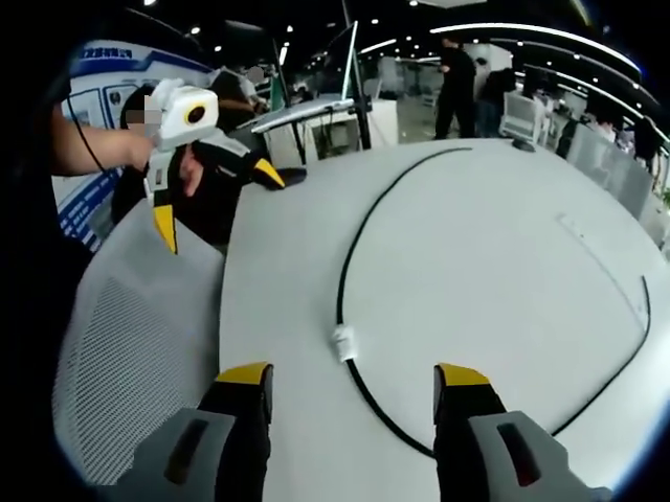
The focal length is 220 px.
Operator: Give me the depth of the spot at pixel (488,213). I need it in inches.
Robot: Looks like 11.9 inches.
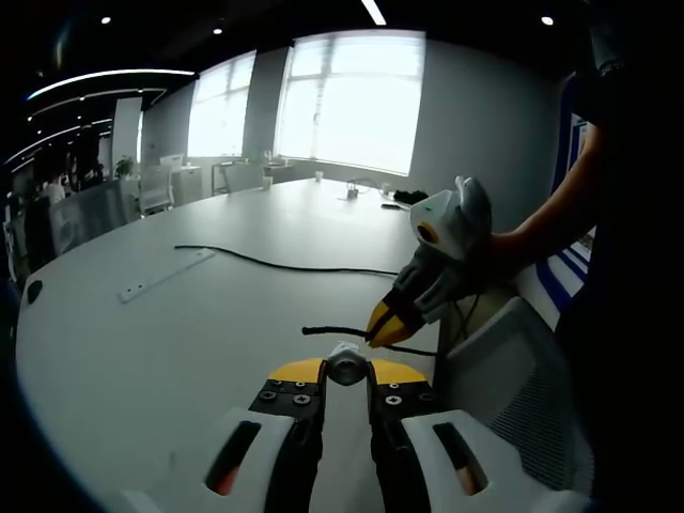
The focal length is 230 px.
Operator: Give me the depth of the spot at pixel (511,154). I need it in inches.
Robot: Looks like 63.8 inches.
